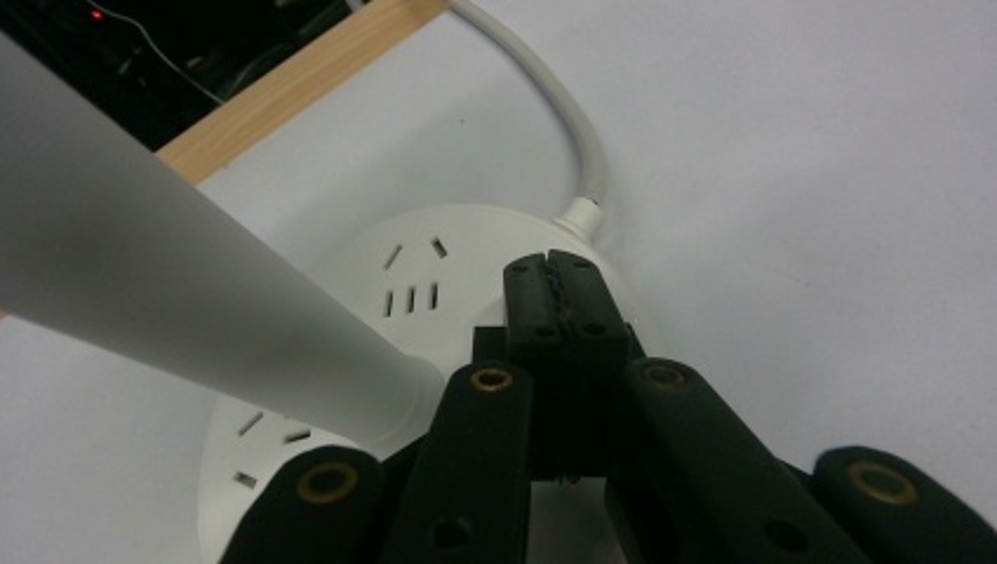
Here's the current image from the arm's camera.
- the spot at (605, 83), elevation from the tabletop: 0.0 in
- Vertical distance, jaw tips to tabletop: 1.3 in
